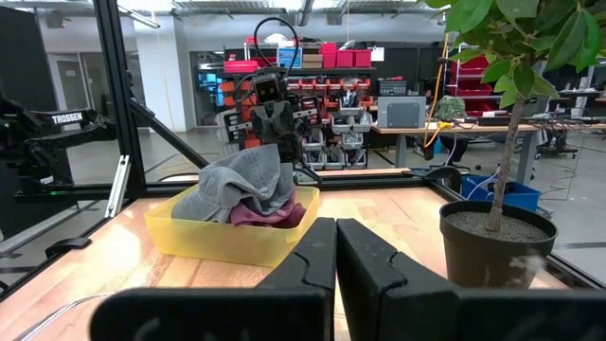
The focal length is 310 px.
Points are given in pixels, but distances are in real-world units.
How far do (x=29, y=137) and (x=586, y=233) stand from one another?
334.6cm

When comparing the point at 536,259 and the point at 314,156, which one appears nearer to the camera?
the point at 536,259

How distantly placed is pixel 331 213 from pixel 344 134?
1.749 metres

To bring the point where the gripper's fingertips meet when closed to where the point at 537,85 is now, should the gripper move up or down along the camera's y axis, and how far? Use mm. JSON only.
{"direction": "up", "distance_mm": 106}

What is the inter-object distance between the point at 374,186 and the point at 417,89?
4398 mm

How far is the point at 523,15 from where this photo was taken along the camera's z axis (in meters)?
0.240

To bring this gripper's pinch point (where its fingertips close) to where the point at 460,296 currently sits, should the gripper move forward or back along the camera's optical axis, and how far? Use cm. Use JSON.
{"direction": "back", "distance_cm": 7.5}

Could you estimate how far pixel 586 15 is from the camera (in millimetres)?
246

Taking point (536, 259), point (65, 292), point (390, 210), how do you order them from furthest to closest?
point (390, 210), point (65, 292), point (536, 259)

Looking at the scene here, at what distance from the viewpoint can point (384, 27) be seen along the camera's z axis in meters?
4.844

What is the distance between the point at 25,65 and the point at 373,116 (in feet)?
8.967

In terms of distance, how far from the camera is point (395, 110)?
2329 mm

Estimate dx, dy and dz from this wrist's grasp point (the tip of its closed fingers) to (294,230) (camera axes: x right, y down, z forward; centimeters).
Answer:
(-2.5, 6.3, 31.6)

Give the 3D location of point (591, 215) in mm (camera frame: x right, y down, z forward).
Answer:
(2524, 385, 2675)

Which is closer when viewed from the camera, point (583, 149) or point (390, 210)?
point (390, 210)

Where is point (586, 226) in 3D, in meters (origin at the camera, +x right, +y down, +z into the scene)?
(2.322, 0.454, 2.502)

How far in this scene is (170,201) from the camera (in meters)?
0.542

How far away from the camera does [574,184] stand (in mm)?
3353

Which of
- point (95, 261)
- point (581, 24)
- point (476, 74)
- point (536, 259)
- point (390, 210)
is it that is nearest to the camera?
point (581, 24)

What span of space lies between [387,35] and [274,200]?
16.701 feet

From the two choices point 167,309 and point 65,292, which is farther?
point 65,292

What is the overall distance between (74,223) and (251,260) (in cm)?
284.7

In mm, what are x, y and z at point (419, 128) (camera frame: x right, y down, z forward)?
(879, -331, 2330)

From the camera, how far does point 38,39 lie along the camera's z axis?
246.1 cm

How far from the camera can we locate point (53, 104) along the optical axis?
2.636 meters

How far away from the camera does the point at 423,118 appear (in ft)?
7.613

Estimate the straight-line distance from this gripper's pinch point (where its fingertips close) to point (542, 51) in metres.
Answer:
0.277
